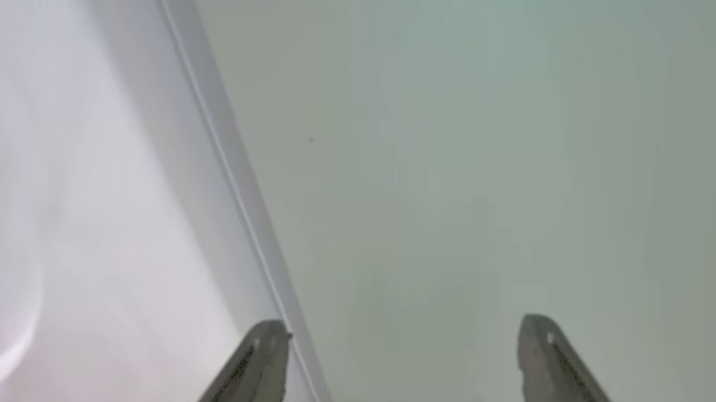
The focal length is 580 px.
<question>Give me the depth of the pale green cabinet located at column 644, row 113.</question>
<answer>Approximately 22.1 centimeters.</answer>
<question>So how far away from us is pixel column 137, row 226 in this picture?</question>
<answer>Pixel column 137, row 226 sits about 28.9 centimeters away.</answer>
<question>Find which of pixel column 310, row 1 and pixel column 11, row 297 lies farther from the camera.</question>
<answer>That's pixel column 11, row 297.</answer>
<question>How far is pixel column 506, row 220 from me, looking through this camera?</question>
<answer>Looks like 25.9 centimeters.</answer>
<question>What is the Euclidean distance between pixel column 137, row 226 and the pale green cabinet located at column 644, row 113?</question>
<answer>Roughly 23.8 centimeters.</answer>
